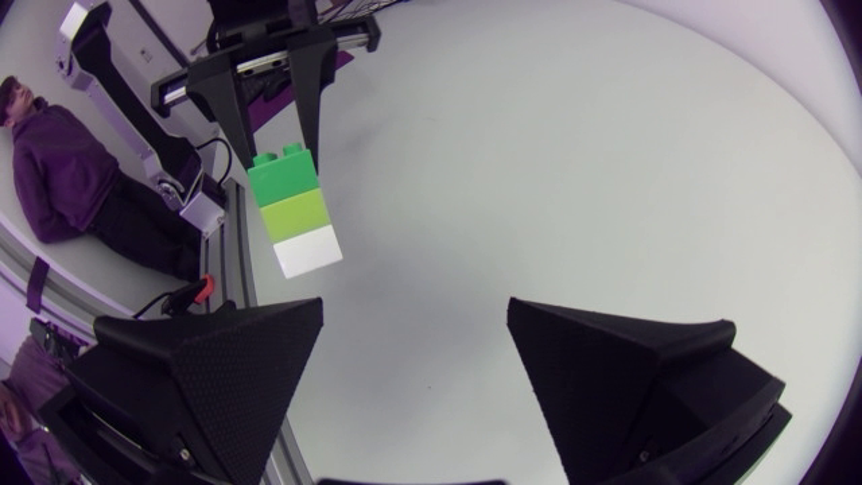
Query: For a 1.4 in opening, is the lime brick near <294, 216> narrow enough? Answer yes or no.
Result: yes
